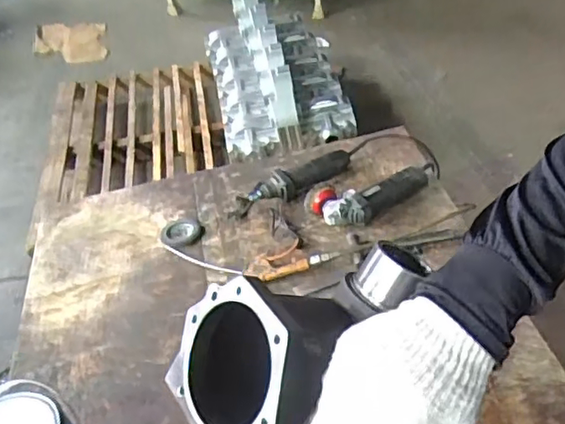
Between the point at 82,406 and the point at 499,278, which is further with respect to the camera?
the point at 82,406

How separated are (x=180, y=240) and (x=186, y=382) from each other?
2.147 feet

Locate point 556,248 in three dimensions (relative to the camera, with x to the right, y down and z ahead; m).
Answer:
(0.159, 0.022, 0.313)

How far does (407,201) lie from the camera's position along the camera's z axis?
1305mm

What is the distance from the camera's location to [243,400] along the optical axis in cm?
71.2

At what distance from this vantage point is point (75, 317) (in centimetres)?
122.1

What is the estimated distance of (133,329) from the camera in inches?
46.46

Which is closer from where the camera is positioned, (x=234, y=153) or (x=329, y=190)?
(x=329, y=190)

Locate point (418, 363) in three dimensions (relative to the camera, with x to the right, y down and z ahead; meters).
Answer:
(0.076, 0.085, 0.314)

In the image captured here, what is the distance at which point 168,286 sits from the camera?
4.098 feet

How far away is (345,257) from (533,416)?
0.47m

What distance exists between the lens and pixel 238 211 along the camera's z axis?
137.5 cm

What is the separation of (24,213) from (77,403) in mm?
1597

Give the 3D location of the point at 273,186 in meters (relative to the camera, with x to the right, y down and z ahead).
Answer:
(-0.017, -0.062, 1.365)

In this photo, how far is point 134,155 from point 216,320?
1.96 m

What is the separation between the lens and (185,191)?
1484 millimetres

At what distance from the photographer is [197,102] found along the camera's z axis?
2812 mm

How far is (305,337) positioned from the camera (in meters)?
0.64

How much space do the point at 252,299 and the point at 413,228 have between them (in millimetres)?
633

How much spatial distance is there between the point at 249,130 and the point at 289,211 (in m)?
0.84

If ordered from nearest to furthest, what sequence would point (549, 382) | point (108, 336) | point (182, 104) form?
point (549, 382), point (108, 336), point (182, 104)

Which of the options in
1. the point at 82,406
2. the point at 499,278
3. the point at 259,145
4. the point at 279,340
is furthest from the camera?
the point at 259,145

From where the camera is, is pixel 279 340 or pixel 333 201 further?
pixel 333 201
